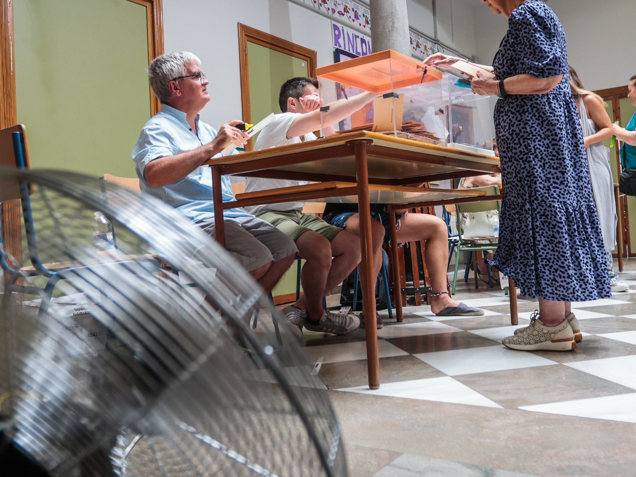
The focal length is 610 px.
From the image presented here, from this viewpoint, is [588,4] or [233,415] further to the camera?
[588,4]

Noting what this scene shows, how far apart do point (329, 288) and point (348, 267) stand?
0.45 ft

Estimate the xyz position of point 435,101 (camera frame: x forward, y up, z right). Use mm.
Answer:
(2448, 545, 470)

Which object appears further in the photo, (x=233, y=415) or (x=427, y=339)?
(x=427, y=339)

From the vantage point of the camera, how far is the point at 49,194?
38 centimetres

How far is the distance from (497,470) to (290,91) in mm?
2474

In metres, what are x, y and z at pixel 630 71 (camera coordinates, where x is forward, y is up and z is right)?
(7.32, 1.99, 3.73)

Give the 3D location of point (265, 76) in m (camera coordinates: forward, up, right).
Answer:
(4.49, 1.17, -0.38)

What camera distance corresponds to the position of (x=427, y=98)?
8.00ft

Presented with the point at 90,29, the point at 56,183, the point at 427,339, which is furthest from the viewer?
the point at 90,29

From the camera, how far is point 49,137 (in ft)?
10.0

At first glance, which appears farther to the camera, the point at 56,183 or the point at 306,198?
the point at 306,198

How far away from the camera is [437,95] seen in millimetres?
2470

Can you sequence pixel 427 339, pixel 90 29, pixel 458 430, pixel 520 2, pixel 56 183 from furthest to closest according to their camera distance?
pixel 90 29 → pixel 427 339 → pixel 520 2 → pixel 458 430 → pixel 56 183

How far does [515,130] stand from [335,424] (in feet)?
5.89

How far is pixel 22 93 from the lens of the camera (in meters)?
2.95

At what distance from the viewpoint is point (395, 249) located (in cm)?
301

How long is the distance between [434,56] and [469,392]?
112cm

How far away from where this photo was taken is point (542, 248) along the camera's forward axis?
1.95m

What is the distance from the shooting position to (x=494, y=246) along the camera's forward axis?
13.3ft

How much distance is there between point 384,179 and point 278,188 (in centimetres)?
59

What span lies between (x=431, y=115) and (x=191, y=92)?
2.95ft

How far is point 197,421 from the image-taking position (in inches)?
13.7
